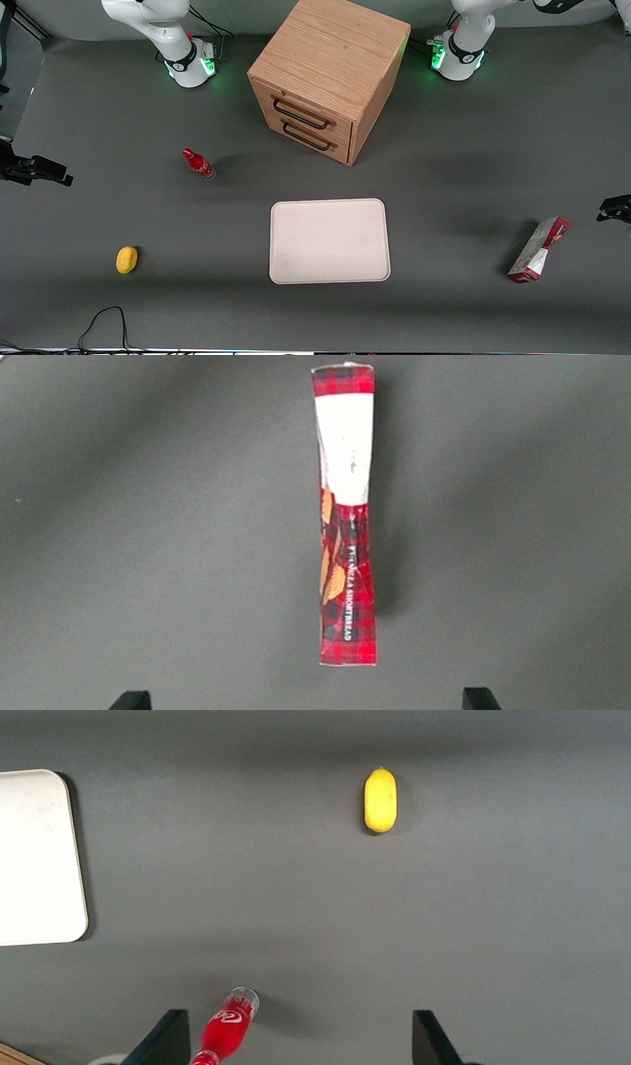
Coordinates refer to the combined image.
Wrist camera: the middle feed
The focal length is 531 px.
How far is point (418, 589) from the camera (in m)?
0.475
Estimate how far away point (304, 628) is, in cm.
48.5
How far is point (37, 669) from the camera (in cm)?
50.1
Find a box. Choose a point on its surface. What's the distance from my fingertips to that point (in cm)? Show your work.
Where the fingertips would meet: at (303, 694), depth ≈ 16.3 cm
Box: at (347, 518), depth ≈ 35.7 cm
Ahead = object depth - fingertip depth = 35.7 - 16.3 = 19.4 cm
Right of the fingertips ≈ 1.5 cm
Down from the fingertips ≈ -5.7 cm
Distance = √(ahead² + right² + down²) = √(19.4² + 1.5² + (-5.7)²) = 20.3 cm
